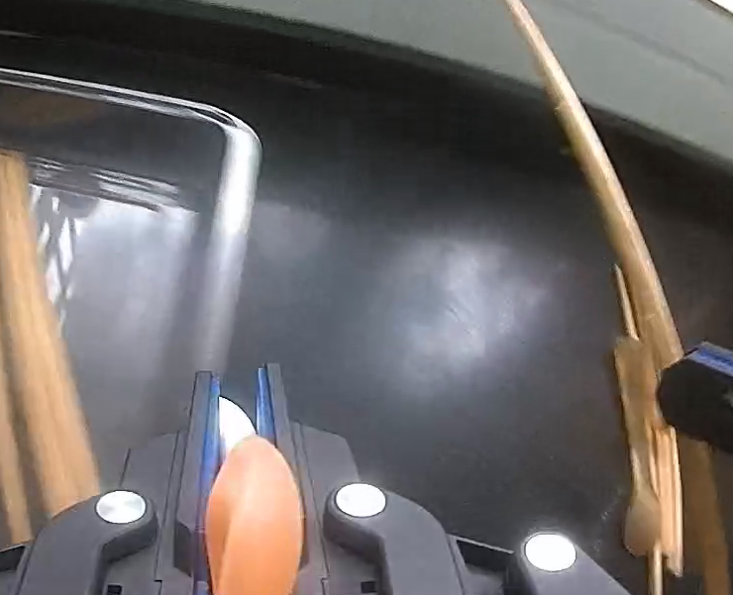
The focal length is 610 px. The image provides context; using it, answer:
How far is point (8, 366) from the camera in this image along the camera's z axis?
0.851ft

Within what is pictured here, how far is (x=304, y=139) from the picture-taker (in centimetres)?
39.0

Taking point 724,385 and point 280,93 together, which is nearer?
point 724,385

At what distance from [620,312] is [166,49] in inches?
14.74

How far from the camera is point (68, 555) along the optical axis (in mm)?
66

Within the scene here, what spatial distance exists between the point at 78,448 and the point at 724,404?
10.01 inches

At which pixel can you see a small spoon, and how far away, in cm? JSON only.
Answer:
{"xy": [253, 545], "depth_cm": 7.4}

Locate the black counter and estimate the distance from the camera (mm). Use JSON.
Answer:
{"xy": [426, 238], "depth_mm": 386}

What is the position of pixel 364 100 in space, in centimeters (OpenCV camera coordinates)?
(0.1, -14.2, 42.6)

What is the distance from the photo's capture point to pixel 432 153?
1.388ft

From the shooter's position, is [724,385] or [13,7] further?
[13,7]

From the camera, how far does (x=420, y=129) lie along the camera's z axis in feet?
1.416

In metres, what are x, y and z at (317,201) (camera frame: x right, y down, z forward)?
(-0.030, -0.059, 0.370)

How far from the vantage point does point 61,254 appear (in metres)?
0.295

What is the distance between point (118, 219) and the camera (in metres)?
0.316

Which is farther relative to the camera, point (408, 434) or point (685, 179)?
point (685, 179)

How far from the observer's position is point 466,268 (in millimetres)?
386

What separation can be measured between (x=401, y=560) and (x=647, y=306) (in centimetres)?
10.6

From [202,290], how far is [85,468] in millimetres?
103
